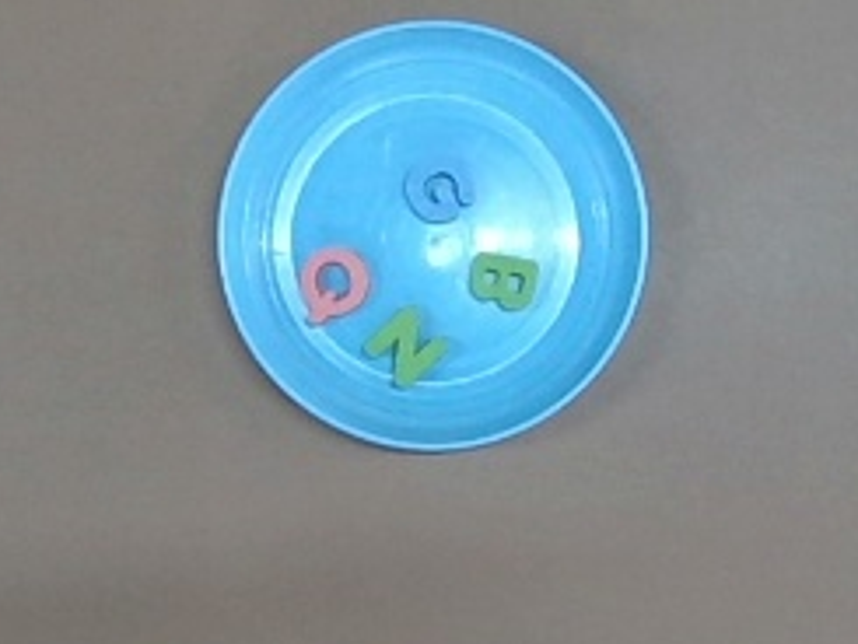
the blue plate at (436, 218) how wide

7.8 inches

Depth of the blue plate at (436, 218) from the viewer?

25.3 inches

